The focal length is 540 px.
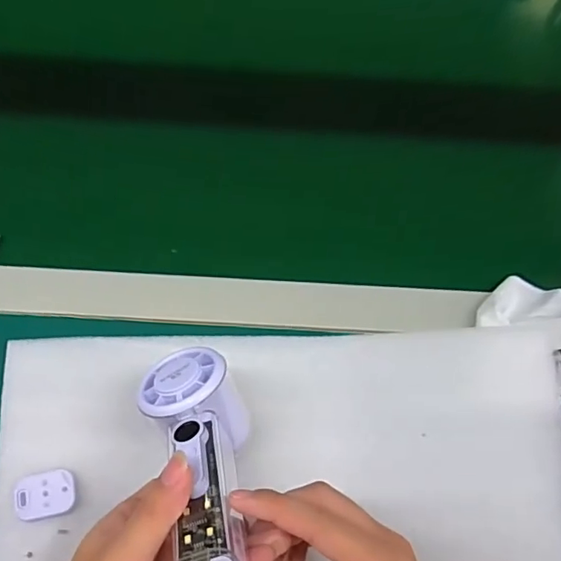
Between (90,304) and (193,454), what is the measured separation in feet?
0.623

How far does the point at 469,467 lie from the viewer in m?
0.360

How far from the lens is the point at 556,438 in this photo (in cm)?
37.2

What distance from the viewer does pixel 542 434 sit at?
37.2 cm

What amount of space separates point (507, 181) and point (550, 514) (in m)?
1.267

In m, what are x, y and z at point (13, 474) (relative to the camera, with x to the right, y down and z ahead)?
(-0.176, 0.128, 0.317)

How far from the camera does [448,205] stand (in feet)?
5.151

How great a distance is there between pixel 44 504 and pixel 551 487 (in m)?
0.328

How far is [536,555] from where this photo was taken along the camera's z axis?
1.107ft

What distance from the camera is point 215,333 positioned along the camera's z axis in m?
0.401

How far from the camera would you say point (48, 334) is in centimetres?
37.9

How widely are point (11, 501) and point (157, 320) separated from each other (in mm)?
165

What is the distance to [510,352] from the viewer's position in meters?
0.403

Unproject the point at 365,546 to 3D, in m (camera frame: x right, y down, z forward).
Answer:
(0.039, 0.125, 0.236)

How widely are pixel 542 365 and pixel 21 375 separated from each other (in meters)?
0.366

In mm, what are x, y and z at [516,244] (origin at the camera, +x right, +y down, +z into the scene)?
(601, -64, 1534)

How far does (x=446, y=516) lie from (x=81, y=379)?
26.5 centimetres

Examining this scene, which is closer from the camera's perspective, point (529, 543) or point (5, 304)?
point (529, 543)

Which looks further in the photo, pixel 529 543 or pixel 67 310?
pixel 67 310

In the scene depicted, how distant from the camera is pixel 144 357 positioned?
378 mm
